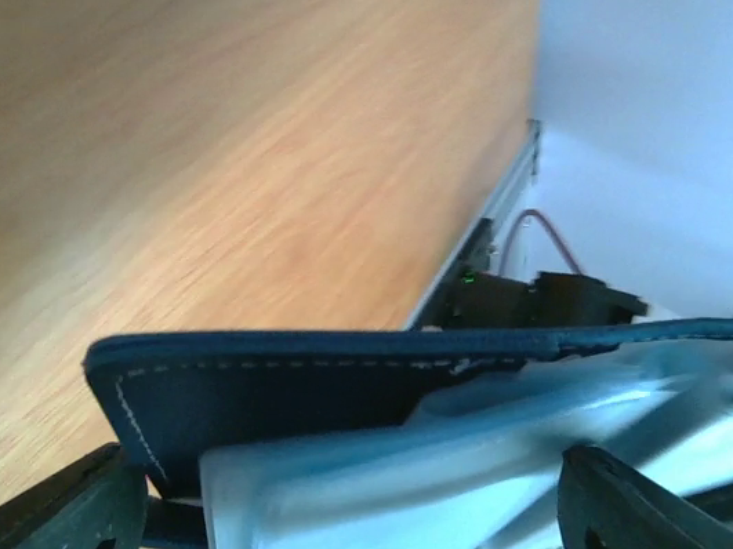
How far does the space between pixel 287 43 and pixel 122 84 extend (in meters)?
0.083

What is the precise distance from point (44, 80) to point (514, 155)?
537 mm

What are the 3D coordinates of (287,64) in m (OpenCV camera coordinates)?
(-0.032, -0.086, 0.220)

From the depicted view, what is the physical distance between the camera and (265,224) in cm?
23.2

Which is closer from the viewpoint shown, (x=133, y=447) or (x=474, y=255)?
(x=133, y=447)

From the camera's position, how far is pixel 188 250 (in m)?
0.194

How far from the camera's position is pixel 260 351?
0.234 ft

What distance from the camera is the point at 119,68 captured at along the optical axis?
0.153m

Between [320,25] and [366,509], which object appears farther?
[320,25]

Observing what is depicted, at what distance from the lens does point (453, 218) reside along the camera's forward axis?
0.463 meters

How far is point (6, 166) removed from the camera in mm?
131

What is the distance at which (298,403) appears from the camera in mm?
80

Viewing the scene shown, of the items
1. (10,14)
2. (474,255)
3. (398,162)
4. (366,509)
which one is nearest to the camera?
(366,509)

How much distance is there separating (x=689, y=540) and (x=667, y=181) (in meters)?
0.690

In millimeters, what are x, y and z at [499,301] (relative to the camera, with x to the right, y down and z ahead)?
(113, 23, 468)

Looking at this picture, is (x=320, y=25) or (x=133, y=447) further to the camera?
(x=320, y=25)

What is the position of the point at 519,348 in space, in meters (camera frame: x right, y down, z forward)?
(0.023, 0.011, 0.082)

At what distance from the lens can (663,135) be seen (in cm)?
62.7

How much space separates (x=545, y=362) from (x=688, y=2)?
607mm

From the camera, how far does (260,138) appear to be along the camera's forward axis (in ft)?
0.707

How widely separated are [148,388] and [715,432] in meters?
0.087

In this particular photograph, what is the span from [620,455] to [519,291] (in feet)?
1.267

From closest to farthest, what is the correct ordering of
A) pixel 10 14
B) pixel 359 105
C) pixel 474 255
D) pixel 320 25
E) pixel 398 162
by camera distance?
1. pixel 10 14
2. pixel 320 25
3. pixel 359 105
4. pixel 398 162
5. pixel 474 255
